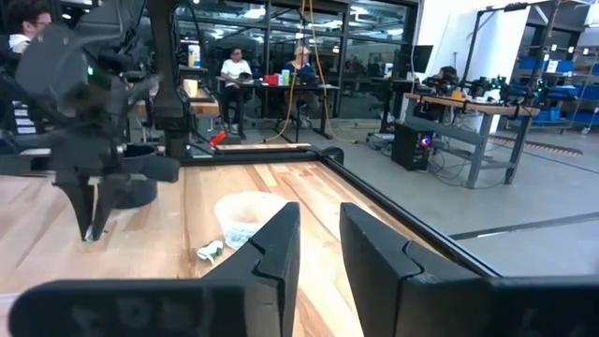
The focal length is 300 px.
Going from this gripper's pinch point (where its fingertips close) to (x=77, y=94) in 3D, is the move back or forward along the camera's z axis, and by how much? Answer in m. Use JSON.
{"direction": "forward", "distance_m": 0.192}

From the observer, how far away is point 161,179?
0.375 m

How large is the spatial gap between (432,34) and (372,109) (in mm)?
1337

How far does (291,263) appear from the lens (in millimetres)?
78

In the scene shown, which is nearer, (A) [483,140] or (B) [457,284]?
(B) [457,284]

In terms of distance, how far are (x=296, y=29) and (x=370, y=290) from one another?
4.613 m

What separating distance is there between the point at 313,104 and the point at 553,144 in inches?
159.96

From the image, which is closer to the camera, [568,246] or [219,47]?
[568,246]

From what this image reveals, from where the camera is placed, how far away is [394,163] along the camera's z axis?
3.457 meters

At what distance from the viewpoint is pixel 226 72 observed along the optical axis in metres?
3.870

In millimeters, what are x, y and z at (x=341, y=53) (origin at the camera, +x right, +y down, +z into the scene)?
(648, -1680, 4545)

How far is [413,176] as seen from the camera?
3.108 metres

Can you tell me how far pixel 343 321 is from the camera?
319 millimetres

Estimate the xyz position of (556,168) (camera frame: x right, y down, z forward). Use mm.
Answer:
(3185, 25, 3733)

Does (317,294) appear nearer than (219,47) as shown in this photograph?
Yes

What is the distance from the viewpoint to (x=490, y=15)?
3.764 metres

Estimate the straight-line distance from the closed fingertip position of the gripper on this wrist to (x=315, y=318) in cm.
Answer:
25.4

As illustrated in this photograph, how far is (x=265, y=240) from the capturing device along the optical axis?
0.077 m

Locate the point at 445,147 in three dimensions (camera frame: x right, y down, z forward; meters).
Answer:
(1.598, -0.212, 3.307)

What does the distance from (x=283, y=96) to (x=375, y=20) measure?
2.025 m

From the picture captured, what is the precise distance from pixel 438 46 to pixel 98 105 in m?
4.530

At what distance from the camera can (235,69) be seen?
12.754 feet

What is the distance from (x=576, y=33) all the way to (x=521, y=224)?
426.6 cm

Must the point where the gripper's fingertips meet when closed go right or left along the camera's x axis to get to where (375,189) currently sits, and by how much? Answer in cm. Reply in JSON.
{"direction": "right", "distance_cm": 15.0}

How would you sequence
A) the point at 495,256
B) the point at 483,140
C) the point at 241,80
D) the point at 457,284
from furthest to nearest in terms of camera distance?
the point at 241,80 > the point at 483,140 > the point at 495,256 > the point at 457,284

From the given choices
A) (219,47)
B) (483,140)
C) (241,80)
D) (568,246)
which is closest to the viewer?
(568,246)

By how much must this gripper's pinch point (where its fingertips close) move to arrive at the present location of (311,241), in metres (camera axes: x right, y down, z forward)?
(0.010, 0.092, 0.347)
